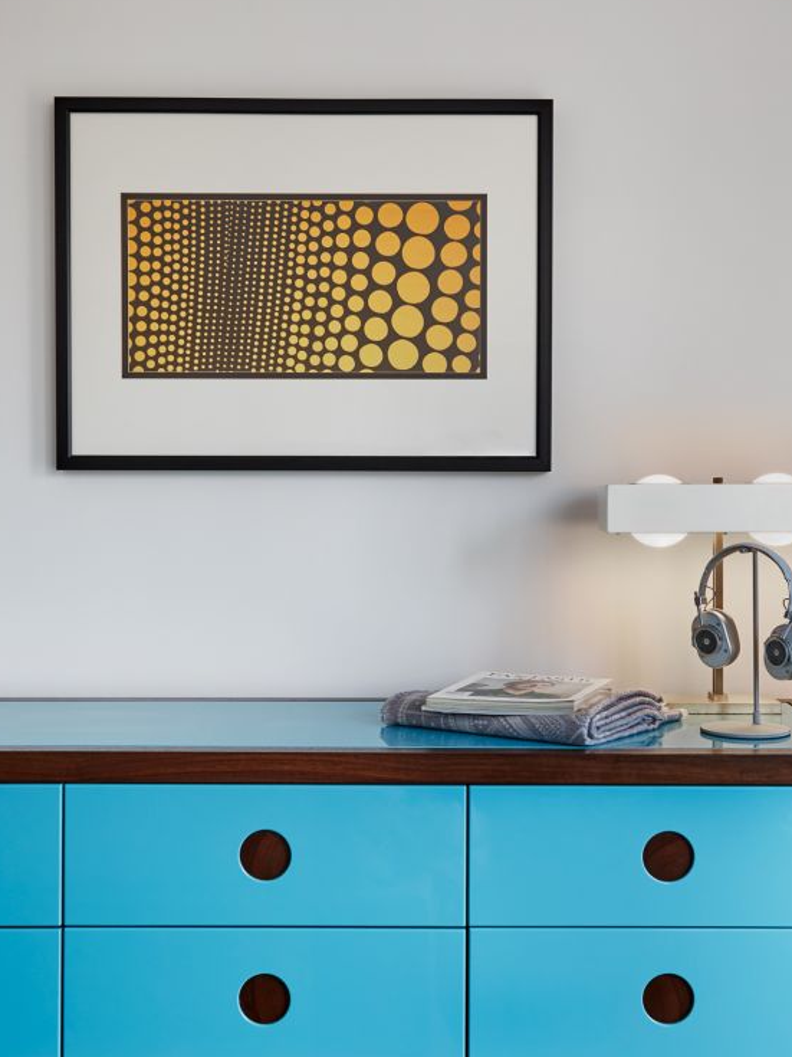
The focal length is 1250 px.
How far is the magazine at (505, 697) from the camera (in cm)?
193.7
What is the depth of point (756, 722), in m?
1.923
